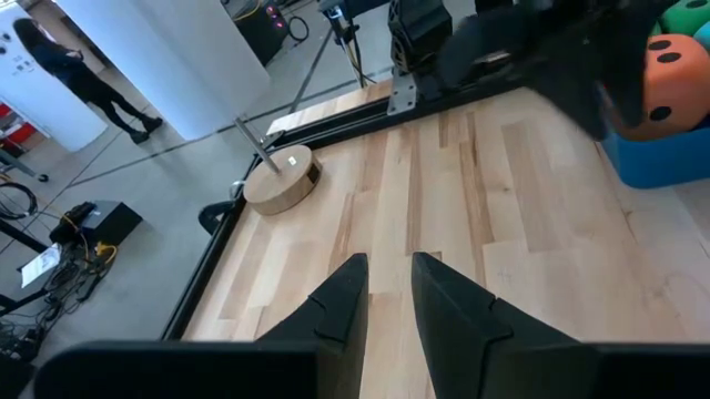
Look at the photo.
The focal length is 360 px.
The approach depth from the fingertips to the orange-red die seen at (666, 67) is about 10.2 in.
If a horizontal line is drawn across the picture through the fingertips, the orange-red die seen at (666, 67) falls above it.
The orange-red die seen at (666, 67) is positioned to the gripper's right.
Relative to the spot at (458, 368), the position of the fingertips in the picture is higher.
